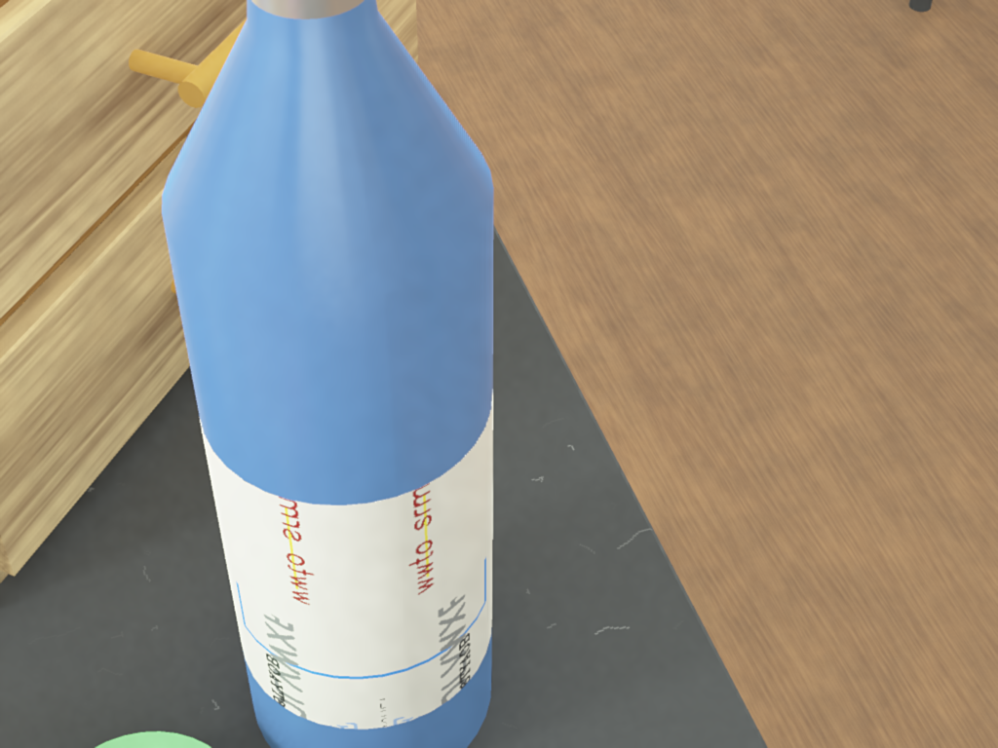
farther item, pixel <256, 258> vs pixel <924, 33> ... pixel <924, 33>
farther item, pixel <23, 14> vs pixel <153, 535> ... pixel <153, 535>
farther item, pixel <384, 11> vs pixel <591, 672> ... pixel <384, 11>
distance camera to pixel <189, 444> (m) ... 0.673
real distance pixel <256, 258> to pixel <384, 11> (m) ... 0.397
